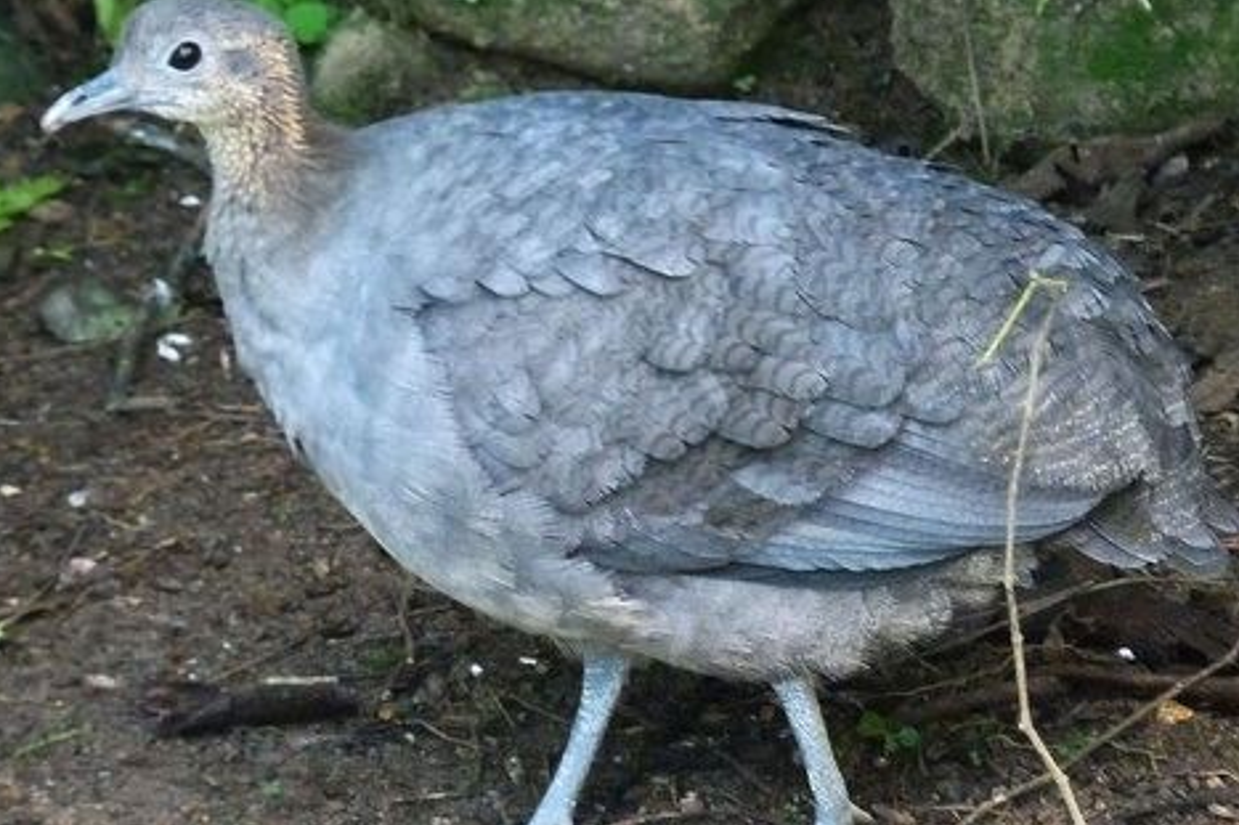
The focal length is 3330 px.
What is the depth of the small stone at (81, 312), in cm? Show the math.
Edge pixels: (36, 311), (139, 311)
Actual span ≈ 21.5 cm
Span in the image = 139 - 36 = 103 px
Depth = focal length × actual span / span in the image = 3330 × 21.5 / 103 = 695.1 cm
